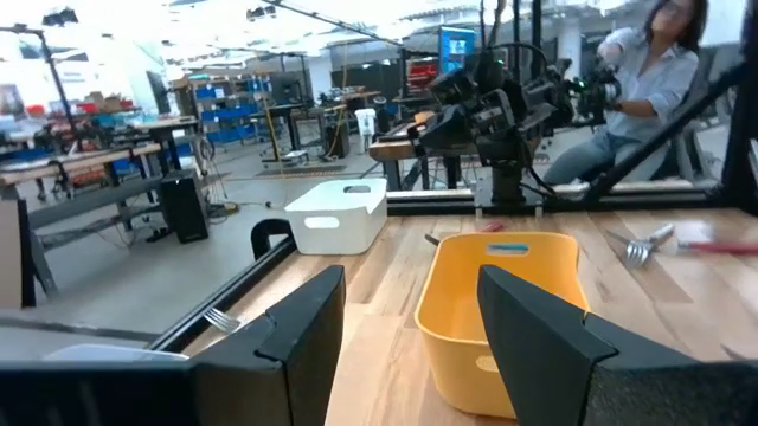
> Along the gripper's pointing direction, how far is the fingertip plane from the orange bin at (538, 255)?
A) 13.7 centimeters
B) 29.2 centimeters
C) 62.4 centimeters
B)
> Which way must you shift to be aligned with the orange bin: left or right?
A) right
B) left
A)
